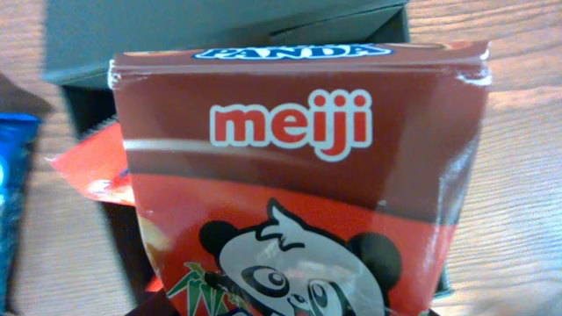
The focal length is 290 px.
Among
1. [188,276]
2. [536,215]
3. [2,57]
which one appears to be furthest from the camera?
[536,215]

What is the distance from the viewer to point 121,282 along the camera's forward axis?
250 millimetres

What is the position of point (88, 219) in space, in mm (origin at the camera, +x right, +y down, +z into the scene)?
(-166, 52, 240)

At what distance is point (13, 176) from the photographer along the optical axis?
0.21 metres

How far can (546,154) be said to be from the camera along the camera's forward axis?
0.26 m

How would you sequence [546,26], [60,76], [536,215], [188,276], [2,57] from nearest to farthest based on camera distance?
1. [188,276]
2. [60,76]
3. [2,57]
4. [546,26]
5. [536,215]

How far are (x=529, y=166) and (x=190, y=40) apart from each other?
300mm

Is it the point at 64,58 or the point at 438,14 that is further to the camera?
the point at 438,14

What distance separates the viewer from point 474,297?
273 millimetres

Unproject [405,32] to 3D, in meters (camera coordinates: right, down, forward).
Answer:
(0.069, -0.071, 0.160)

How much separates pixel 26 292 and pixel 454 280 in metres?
0.39

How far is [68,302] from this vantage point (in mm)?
250

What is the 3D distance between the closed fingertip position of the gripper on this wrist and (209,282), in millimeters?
43

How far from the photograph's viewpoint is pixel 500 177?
0.26m

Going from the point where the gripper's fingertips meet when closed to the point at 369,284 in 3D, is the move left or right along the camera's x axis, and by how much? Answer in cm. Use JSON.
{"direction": "right", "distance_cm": 1.6}

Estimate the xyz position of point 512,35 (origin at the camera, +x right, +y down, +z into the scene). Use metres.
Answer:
(0.193, -0.104, 0.238)

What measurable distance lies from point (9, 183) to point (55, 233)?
0.06m

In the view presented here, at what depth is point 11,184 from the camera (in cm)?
21.2

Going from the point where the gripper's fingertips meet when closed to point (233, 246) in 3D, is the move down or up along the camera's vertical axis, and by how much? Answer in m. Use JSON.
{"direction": "up", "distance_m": 0.018}

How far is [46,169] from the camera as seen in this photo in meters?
0.23

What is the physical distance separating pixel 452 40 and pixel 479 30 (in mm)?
24

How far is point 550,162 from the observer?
0.26 metres

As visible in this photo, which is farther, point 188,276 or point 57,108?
point 57,108

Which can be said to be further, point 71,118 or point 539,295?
point 539,295

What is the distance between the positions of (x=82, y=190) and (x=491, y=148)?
31.1 centimetres

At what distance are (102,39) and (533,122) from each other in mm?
335

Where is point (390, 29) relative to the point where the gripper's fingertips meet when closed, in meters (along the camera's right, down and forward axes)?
(0.066, -0.112, 0.077)
